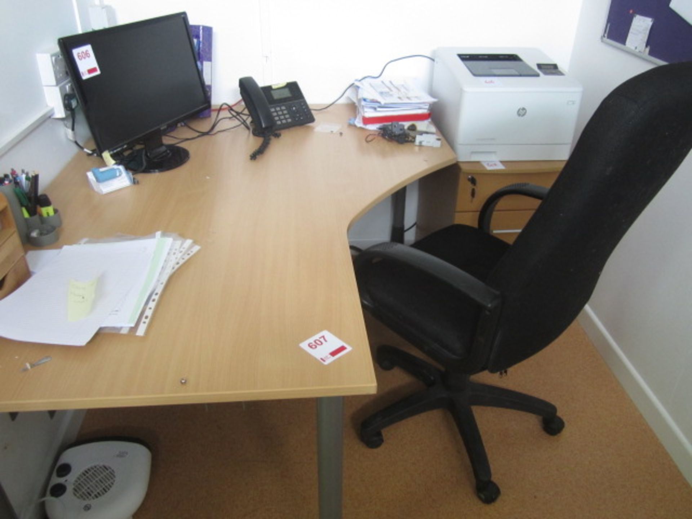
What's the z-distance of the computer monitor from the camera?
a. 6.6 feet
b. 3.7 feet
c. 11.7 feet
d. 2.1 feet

a. 6.6 feet

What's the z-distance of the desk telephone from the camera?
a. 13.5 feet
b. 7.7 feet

b. 7.7 feet

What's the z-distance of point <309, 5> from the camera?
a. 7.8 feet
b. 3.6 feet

a. 7.8 feet

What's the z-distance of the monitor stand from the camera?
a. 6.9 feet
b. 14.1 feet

a. 6.9 feet

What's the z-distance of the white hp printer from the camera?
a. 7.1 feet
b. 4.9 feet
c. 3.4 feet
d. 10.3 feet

a. 7.1 feet

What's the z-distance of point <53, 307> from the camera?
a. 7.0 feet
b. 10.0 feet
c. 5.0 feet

c. 5.0 feet

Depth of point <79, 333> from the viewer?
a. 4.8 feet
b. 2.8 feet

a. 4.8 feet

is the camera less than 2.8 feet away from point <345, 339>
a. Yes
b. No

b. No

